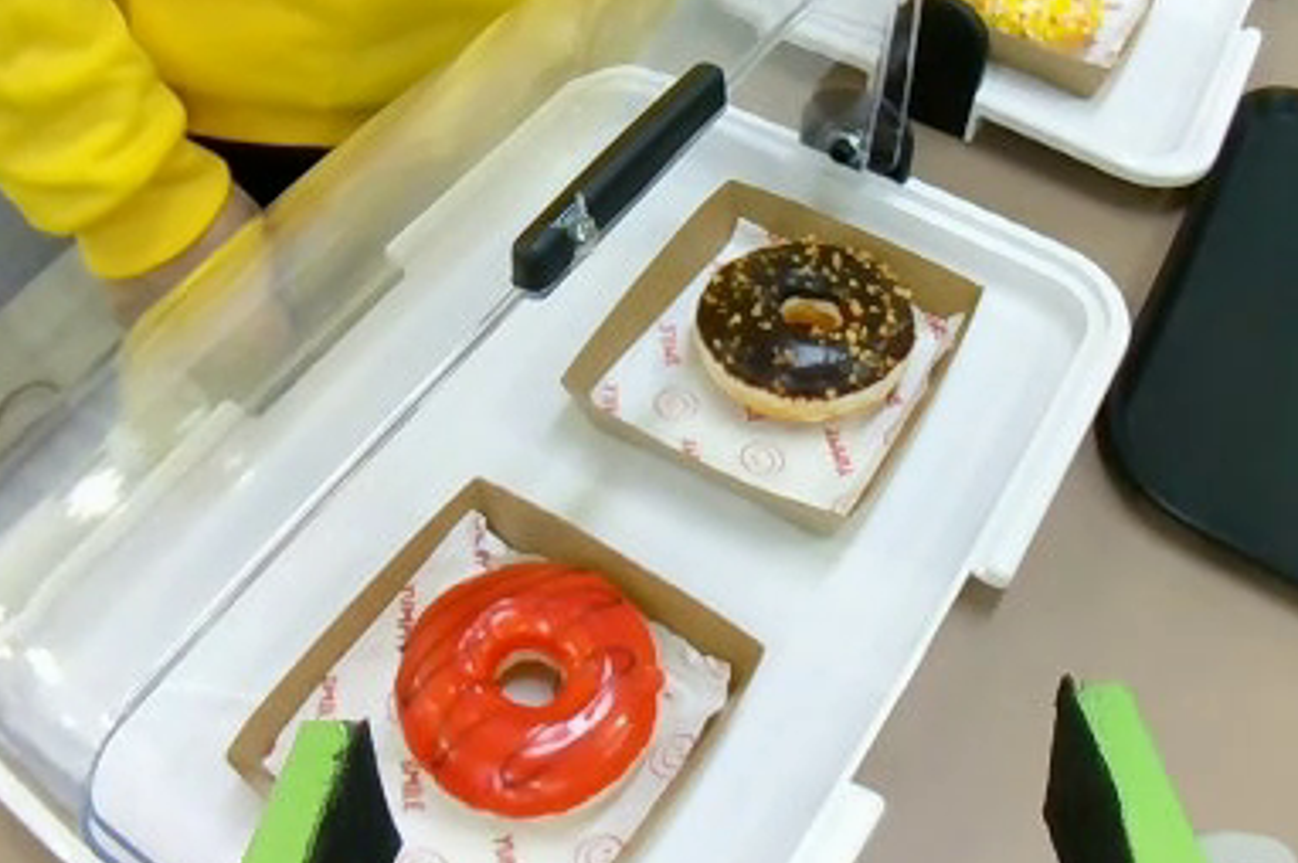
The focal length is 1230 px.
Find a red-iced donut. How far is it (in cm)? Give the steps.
Position in the image: (511, 755)
Edge pixels: (401, 722), (654, 659)
Apparent size = √((654 - 401)² + (722 - 659)²) = 261 px
True size ≈ 8.8 cm
Distance from the camera = focal length · true size / apparent size = 1230 · 8.8 / 261 = 41.5 cm
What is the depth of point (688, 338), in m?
0.531
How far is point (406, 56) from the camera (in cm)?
61.5
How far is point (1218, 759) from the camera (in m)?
0.418
